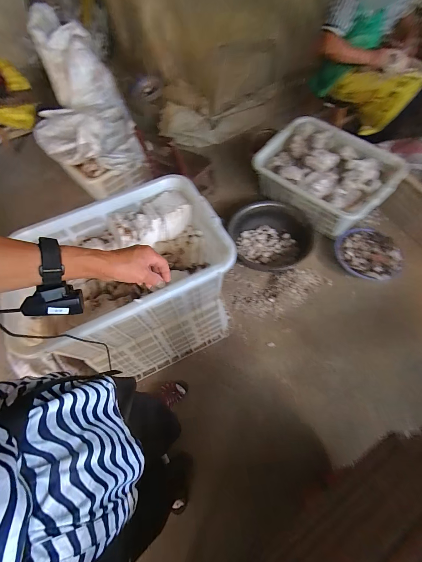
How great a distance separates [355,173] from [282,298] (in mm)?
693

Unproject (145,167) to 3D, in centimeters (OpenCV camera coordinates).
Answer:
(-38.2, -65.9, 145.4)

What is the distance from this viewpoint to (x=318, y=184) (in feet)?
4.042

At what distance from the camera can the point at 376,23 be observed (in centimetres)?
122.2

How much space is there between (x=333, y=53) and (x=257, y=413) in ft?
6.021

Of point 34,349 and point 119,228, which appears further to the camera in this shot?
point 119,228

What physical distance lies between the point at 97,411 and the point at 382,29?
1.979 m

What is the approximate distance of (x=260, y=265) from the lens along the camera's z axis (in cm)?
130.2

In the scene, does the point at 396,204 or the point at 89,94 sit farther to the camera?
the point at 89,94

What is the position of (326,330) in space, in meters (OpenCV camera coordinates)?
(0.536, 0.228, 1.160)

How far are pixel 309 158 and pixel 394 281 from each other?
0.738 meters

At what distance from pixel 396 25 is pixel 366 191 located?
0.931m

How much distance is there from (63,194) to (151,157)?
115.5cm

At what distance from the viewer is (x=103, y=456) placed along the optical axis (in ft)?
1.019

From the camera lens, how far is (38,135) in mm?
1474

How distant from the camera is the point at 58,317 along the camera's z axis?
0.719m

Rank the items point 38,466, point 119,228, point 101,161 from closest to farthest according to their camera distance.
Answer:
point 38,466
point 119,228
point 101,161

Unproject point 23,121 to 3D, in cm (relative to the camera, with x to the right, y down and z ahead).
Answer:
(-132.2, -112.9, 177.5)

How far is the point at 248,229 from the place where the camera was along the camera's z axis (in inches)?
56.55

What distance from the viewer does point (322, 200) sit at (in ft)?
4.080

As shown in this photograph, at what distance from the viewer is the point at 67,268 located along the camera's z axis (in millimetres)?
339

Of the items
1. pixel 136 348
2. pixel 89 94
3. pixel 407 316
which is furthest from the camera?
pixel 89 94

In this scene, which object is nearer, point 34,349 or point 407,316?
point 34,349
